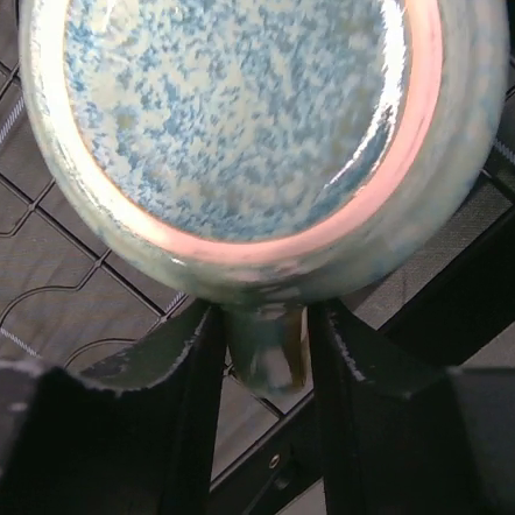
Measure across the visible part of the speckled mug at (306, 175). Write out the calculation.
Real size ≈ 8.5 cm
Edge pixels: (53, 175), (477, 175)
Apparent size = 477 - 53 = 424 px
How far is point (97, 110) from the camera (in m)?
0.086
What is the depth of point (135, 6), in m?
0.080
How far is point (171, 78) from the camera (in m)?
0.082
